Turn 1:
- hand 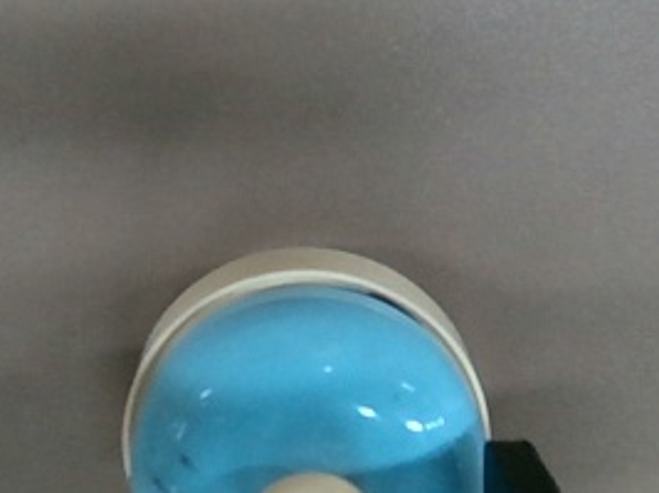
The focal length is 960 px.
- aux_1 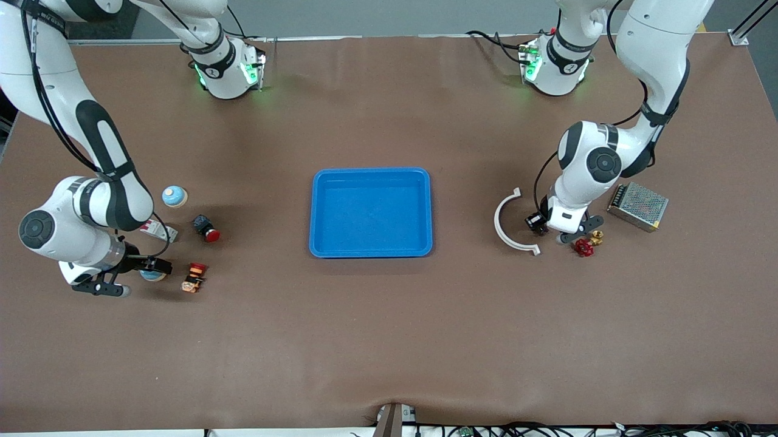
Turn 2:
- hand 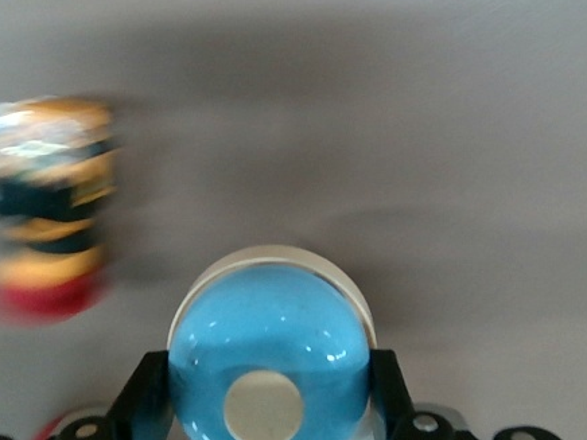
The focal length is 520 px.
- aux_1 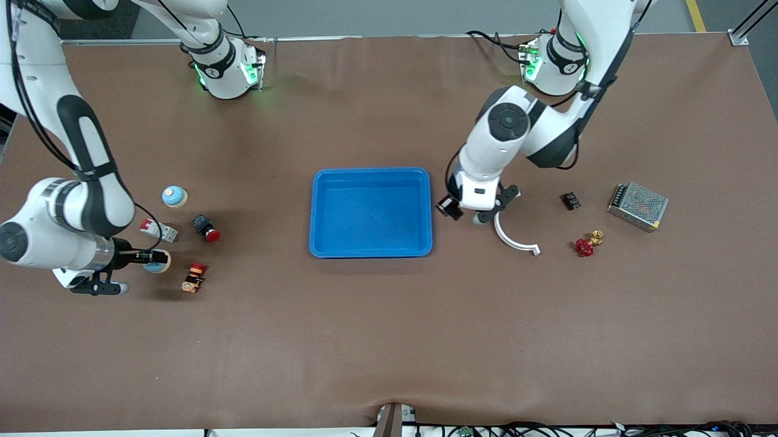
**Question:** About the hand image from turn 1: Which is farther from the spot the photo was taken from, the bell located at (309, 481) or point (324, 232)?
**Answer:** point (324, 232)

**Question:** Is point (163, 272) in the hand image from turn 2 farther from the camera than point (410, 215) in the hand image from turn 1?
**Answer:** Yep.

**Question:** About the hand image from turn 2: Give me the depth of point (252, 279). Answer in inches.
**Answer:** 5.6

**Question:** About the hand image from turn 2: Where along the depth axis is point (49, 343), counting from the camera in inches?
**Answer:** 9.3

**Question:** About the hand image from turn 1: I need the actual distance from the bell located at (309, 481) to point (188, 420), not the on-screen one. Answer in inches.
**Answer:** 0.8

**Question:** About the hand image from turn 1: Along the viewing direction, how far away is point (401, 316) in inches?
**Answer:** 6.3

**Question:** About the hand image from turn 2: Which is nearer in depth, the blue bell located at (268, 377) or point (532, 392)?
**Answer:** blue bell located at (268, 377)

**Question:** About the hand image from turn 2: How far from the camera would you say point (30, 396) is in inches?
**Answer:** 9.8

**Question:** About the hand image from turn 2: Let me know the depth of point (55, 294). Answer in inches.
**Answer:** 7.5

